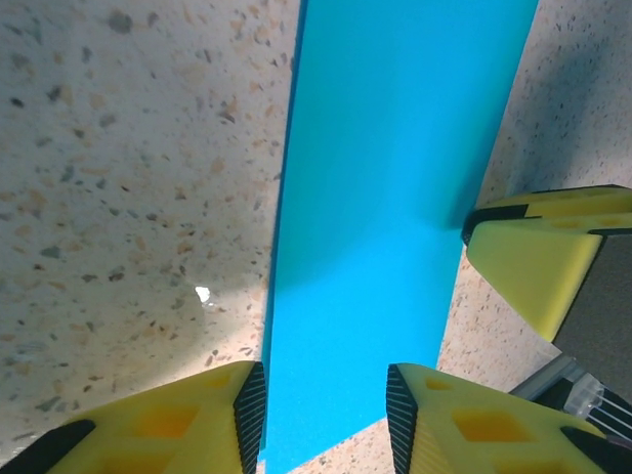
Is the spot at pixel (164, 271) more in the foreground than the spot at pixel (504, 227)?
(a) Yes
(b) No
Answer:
a
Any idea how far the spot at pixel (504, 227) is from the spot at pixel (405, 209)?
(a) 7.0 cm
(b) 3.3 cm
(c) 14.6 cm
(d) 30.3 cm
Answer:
b
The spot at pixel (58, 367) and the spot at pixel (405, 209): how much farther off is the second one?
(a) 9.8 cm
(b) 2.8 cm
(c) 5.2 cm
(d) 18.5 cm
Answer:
c
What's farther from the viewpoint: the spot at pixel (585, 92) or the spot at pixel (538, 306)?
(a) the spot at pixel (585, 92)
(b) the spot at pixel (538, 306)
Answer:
a
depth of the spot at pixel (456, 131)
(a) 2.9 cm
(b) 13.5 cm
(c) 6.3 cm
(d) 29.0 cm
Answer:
b
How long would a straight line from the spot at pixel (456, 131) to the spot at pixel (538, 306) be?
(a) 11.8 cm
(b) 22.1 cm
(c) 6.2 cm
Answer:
c
